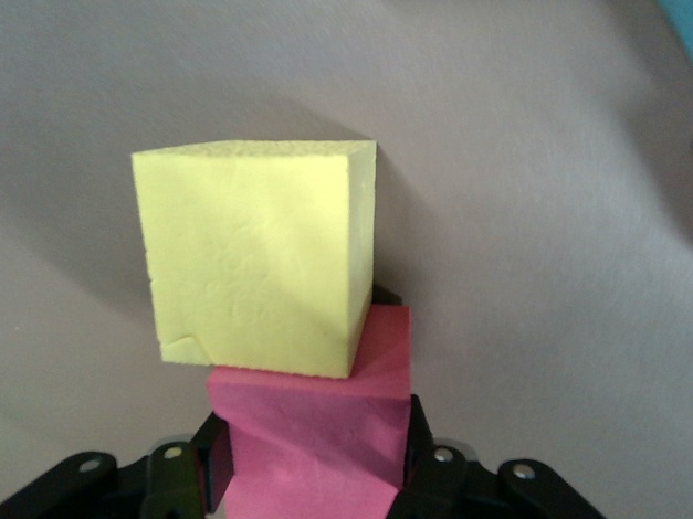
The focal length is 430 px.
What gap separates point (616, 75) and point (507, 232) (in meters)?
0.061

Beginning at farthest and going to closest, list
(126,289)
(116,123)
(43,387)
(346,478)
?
(43,387)
(126,289)
(116,123)
(346,478)

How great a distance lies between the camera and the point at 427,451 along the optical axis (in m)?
0.116

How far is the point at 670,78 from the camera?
137 millimetres

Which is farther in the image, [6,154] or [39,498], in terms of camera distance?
[6,154]

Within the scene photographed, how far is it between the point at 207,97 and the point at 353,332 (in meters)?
0.109

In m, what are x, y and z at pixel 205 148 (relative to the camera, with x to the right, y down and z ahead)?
(-0.046, -0.036, 0.138)

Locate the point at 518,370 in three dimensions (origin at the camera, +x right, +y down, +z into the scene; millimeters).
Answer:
(72, 46, 177)

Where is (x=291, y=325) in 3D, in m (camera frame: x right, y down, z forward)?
(-0.015, 0.018, 0.117)

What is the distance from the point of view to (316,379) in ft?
0.402

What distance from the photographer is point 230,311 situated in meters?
0.119

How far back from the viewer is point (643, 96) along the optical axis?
0.140m

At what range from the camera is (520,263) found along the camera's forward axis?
16.4 cm

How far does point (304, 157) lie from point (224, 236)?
0.030m

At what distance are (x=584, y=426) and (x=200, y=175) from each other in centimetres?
18.1

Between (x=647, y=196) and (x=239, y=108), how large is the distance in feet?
0.497

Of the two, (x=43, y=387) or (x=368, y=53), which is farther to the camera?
(x=43, y=387)

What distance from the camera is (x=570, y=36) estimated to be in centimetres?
13.9

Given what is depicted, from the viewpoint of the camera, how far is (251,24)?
155 mm

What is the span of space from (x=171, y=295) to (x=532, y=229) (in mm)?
126

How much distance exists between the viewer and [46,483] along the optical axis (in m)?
0.099

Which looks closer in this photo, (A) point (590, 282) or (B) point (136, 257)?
(A) point (590, 282)

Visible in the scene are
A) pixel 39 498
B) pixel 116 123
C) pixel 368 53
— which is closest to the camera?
pixel 39 498
